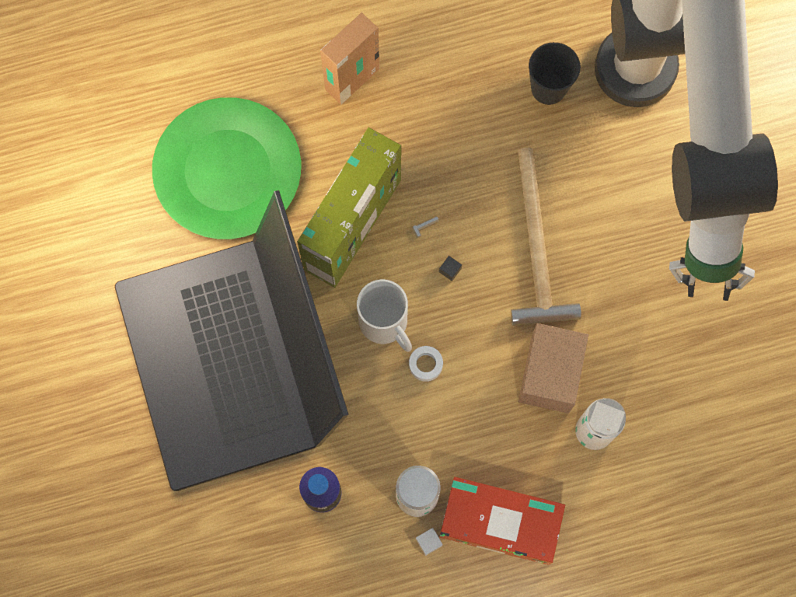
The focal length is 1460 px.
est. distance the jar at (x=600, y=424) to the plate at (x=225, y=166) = 0.75 metres
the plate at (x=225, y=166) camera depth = 2.41 metres
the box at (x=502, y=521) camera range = 2.21 metres
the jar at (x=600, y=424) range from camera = 2.17 metres
